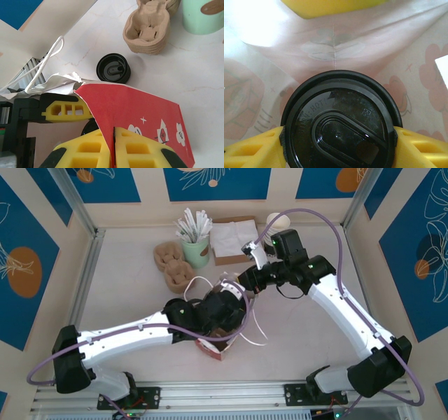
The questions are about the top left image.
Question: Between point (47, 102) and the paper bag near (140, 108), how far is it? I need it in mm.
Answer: around 89 mm

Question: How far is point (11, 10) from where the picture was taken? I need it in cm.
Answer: around 53.5 cm

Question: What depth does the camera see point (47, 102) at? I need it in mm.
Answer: around 133 mm

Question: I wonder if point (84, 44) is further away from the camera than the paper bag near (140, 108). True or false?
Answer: true

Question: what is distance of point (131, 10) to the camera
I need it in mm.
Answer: around 497 mm

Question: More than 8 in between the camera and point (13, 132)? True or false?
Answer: false

